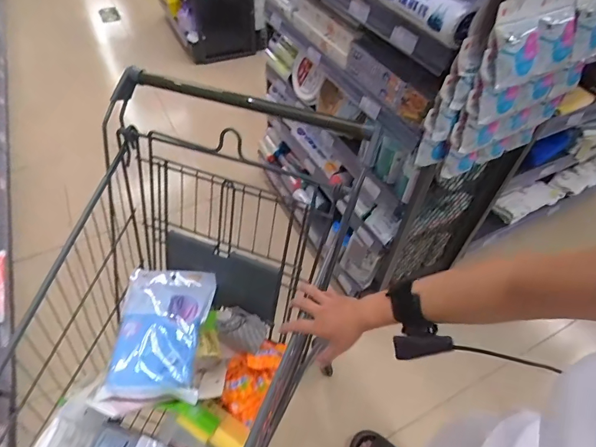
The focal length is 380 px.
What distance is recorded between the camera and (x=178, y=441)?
804mm

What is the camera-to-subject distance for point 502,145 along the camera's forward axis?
0.806 meters

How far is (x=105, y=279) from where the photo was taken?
810 mm

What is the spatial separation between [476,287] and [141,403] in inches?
23.76

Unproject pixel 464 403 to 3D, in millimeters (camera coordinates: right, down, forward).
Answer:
(521, 562, 1226)

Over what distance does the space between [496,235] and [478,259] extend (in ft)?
0.386

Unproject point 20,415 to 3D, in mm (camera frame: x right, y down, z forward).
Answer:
(-849, 586, 1177)

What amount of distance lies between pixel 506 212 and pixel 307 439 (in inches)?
43.91

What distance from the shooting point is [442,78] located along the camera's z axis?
761 millimetres

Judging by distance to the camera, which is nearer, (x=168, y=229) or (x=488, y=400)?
(x=168, y=229)

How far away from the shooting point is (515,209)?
62.13 inches

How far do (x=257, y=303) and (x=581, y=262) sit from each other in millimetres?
632

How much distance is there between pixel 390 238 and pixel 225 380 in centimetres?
61.7

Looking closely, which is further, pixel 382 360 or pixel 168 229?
pixel 382 360

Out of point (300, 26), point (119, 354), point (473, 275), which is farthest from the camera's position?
point (300, 26)

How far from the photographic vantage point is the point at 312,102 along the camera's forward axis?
1300 millimetres

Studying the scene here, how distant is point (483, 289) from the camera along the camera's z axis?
412mm

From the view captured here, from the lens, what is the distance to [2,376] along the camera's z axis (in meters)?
1.123

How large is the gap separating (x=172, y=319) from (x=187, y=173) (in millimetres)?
300

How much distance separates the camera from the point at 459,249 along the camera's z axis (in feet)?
4.831

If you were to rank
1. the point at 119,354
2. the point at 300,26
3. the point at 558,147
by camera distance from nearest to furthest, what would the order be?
the point at 119,354 → the point at 300,26 → the point at 558,147

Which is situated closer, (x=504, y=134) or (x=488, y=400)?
(x=504, y=134)

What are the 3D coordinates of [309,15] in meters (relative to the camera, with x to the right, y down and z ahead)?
(0.033, -0.619, 1.117)
